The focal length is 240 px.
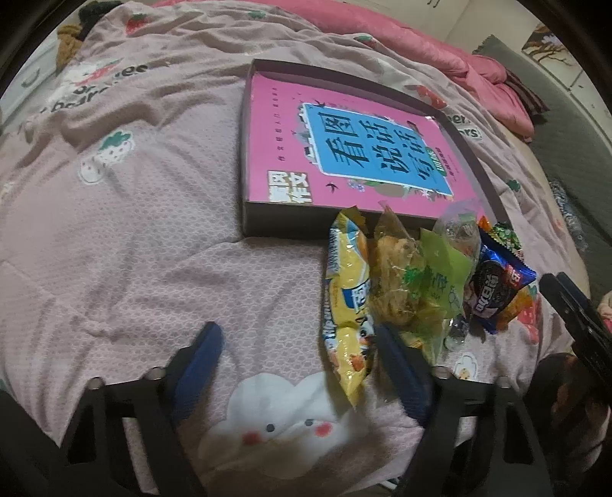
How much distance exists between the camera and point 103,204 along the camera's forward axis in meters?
0.121

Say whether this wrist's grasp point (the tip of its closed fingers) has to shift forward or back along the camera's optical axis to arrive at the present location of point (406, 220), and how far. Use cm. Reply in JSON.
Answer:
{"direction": "forward", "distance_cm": 2.0}

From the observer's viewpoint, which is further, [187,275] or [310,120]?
[310,120]

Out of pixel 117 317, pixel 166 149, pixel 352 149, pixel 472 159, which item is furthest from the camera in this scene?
pixel 472 159

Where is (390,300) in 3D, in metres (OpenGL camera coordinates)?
(0.050, -0.022, -0.124)

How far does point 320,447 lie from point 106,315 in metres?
0.147

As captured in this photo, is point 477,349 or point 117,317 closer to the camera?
point 117,317

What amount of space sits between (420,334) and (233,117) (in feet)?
0.765

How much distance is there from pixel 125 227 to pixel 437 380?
0.181 metres

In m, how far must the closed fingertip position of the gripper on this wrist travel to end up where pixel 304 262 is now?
0.038

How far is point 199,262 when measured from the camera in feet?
0.410

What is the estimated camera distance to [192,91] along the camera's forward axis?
179 mm

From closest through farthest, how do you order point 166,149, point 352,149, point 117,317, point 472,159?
point 117,317 < point 166,149 < point 352,149 < point 472,159

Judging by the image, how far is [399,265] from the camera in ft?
0.412

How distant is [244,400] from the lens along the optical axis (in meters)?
0.107

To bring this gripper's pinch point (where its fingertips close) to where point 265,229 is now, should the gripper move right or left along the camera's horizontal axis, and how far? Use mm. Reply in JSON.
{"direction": "left", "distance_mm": 22}

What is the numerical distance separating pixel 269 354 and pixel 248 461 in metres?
0.068

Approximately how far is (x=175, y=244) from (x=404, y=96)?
0.351 meters

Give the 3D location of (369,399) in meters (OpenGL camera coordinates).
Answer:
(0.042, -0.085, -0.124)

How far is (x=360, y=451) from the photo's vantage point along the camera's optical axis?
10.9 centimetres

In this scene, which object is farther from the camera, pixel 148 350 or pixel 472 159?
pixel 472 159

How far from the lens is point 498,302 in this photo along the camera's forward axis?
138 millimetres

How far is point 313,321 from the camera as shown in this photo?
134mm

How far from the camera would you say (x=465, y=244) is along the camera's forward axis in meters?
0.122

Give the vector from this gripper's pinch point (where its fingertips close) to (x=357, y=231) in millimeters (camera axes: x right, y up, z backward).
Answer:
(32, 53, -3)

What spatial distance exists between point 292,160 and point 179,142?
0.096 m

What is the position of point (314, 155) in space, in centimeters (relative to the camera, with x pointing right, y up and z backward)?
(1.1, 9.0, -18.6)
